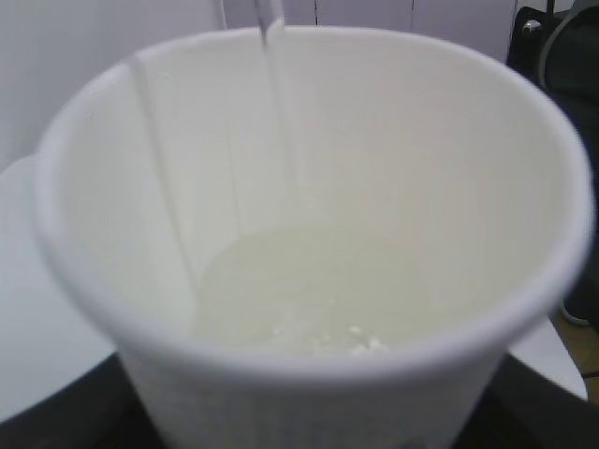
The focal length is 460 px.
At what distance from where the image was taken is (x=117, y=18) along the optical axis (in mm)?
721

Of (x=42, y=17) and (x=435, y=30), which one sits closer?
(x=42, y=17)

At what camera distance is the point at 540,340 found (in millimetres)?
313

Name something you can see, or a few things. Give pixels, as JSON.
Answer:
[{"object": "cup", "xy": [309, 224]}]

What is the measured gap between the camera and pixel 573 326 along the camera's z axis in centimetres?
113.0

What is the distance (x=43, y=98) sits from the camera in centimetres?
60.5

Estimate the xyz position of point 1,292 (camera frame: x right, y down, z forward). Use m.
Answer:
(-0.251, 0.070, 0.391)

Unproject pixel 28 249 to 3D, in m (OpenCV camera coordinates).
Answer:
(-0.256, 0.038, 0.438)

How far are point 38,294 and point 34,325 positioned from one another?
0.04m

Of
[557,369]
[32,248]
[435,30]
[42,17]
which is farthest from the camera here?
[435,30]

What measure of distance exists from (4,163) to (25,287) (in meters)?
0.25

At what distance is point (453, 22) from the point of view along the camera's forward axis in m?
1.11

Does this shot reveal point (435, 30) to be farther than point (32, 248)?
Yes

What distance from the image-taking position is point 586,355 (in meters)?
1.07

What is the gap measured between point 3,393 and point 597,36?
1.471 feet

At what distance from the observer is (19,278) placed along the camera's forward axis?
404mm

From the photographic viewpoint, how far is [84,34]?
0.66 m

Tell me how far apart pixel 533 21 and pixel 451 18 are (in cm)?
27.4
